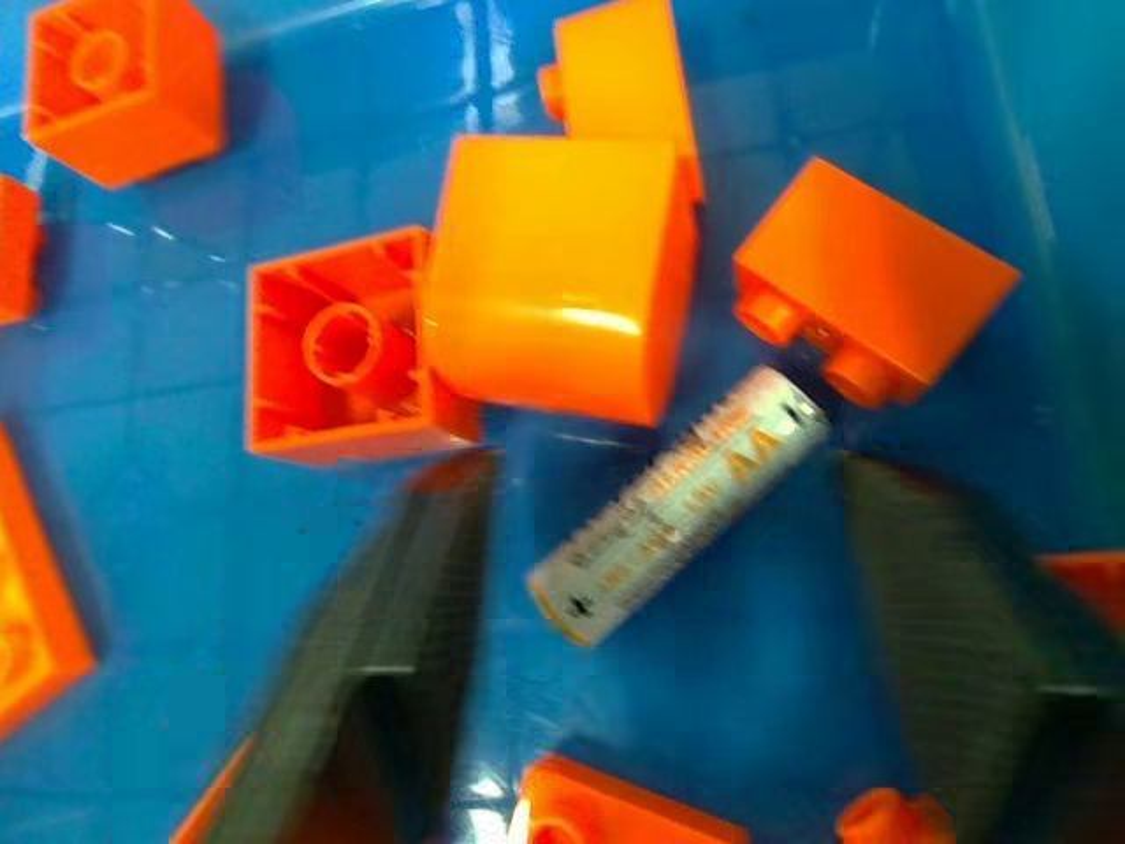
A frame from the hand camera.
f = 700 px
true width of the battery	0.5 inches
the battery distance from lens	3.9 inches
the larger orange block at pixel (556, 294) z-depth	3.6 inches
